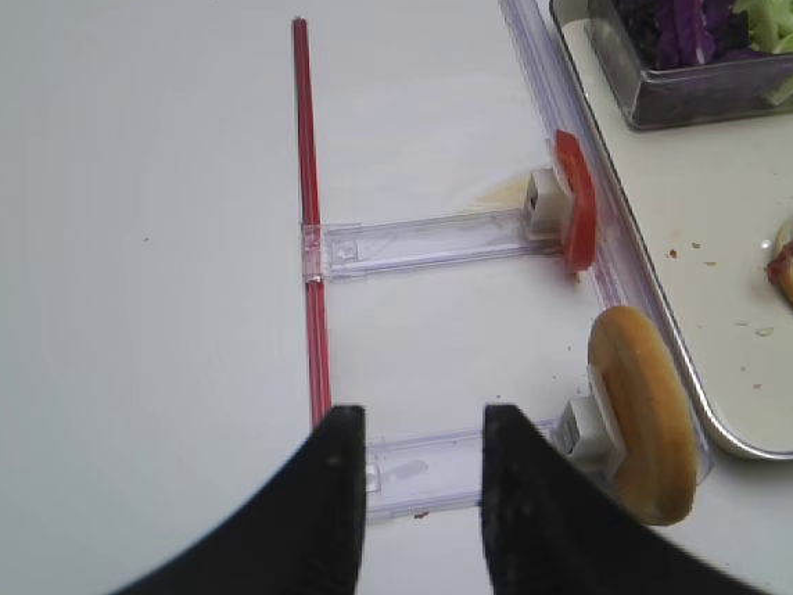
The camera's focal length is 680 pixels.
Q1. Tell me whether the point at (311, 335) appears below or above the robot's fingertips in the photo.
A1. above

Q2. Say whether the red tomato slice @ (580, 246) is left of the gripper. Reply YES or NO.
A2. NO

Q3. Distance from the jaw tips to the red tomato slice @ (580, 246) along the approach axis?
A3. 24 cm

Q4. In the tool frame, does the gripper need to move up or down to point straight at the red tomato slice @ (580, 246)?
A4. down

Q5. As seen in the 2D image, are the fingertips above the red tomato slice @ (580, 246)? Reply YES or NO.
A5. NO

